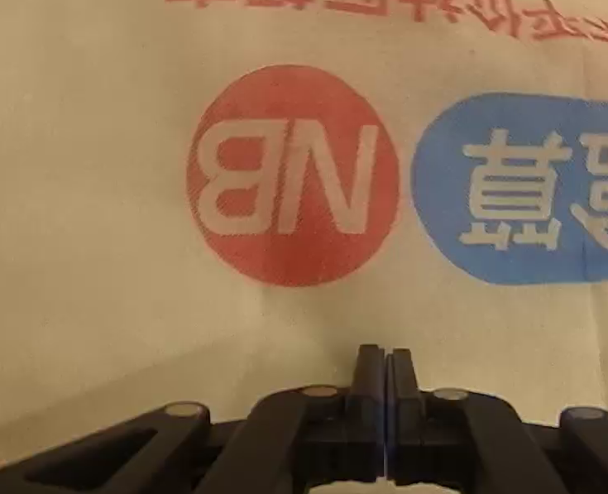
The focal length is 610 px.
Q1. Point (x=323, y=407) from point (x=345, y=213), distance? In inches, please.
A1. 3.0 inches

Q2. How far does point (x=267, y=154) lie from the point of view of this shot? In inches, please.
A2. 6.6 inches

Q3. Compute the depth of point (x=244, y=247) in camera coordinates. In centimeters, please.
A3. 16.4 centimeters

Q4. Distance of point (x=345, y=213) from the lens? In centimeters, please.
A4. 16.5 centimeters

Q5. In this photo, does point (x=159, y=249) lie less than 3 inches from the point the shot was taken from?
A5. no

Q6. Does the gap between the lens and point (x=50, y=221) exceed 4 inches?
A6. yes

